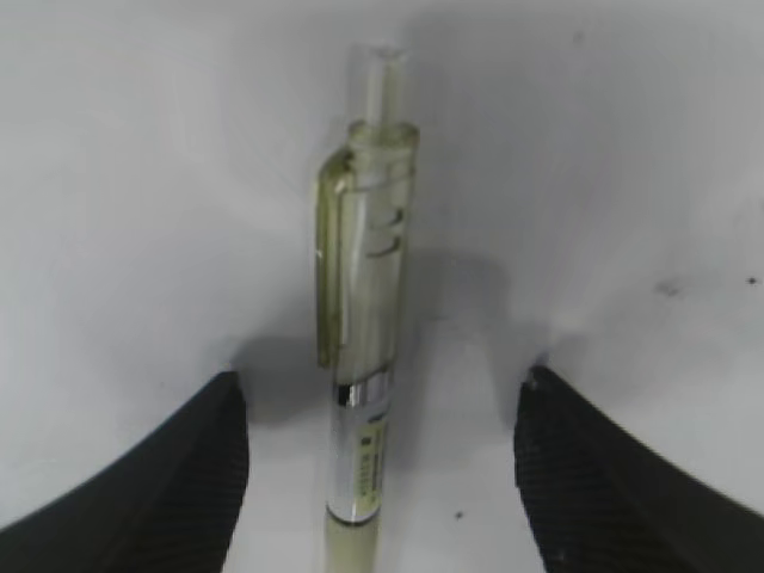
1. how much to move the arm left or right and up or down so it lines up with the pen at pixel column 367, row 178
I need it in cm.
Left: 0.2 centimeters, then up: 4.8 centimeters
